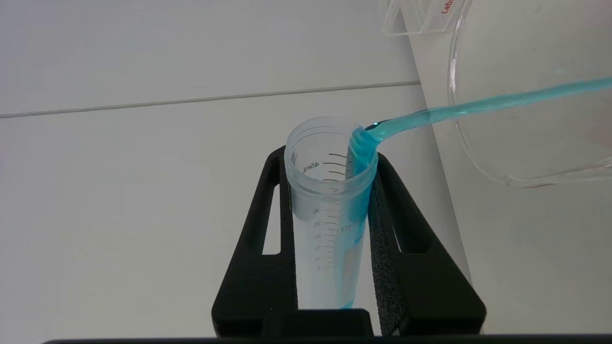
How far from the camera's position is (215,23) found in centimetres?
45.0

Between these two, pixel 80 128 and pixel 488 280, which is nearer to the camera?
pixel 488 280

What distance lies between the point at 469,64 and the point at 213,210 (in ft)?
1.052

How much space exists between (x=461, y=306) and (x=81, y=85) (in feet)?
1.676

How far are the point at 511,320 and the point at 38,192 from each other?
1.779ft

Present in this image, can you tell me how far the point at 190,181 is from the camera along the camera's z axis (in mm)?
378

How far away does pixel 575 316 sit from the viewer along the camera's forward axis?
0.741 feet

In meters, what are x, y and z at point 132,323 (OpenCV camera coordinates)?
(-0.185, 0.161, 0.328)

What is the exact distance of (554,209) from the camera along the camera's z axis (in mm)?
236

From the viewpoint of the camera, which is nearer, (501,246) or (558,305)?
(558,305)

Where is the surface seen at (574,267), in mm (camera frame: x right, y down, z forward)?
(192, 68, 223)

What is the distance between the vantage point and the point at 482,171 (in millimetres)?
324

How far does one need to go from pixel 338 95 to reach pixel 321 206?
33.1 cm

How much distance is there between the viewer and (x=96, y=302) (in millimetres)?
337

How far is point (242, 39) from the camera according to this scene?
1.454ft

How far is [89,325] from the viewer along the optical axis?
0.329 meters
